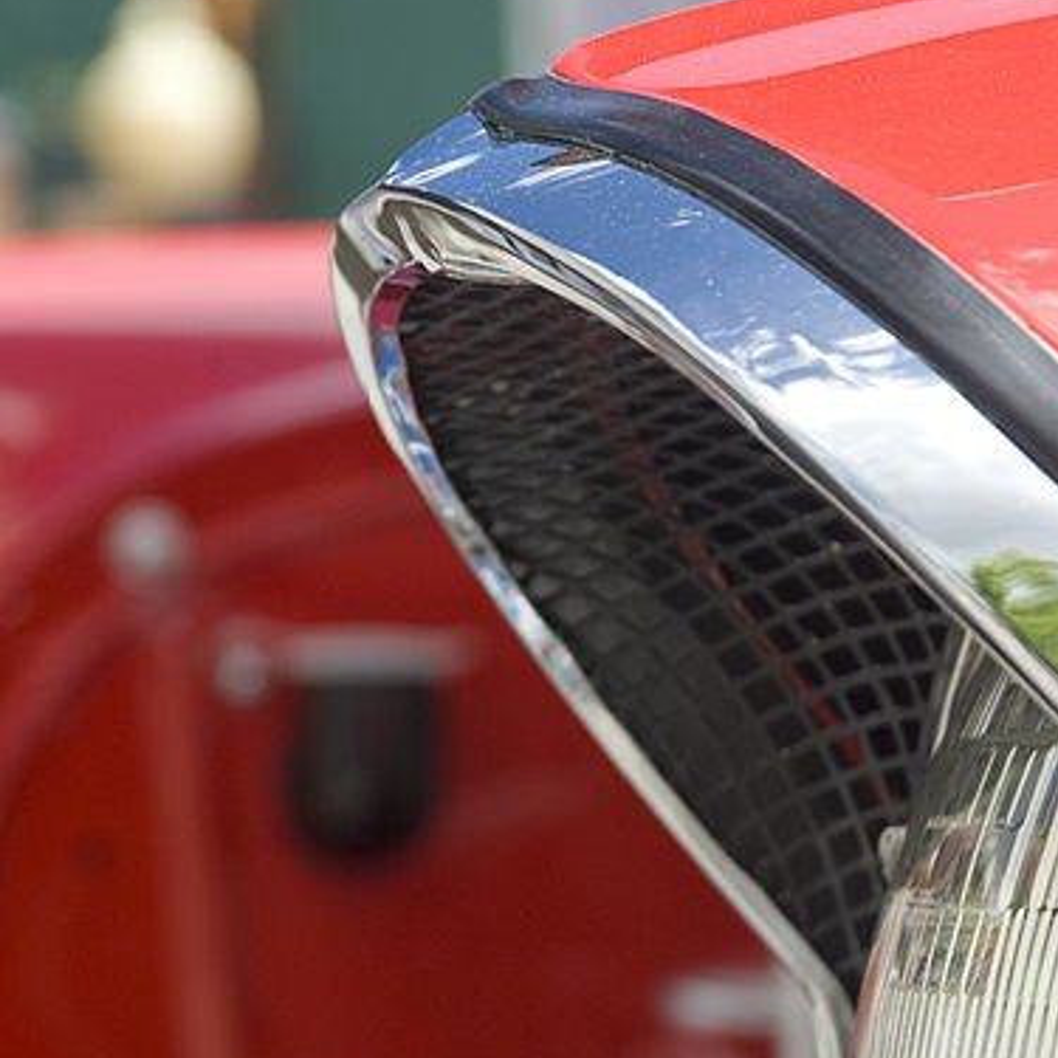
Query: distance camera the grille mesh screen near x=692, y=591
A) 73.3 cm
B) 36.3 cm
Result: A
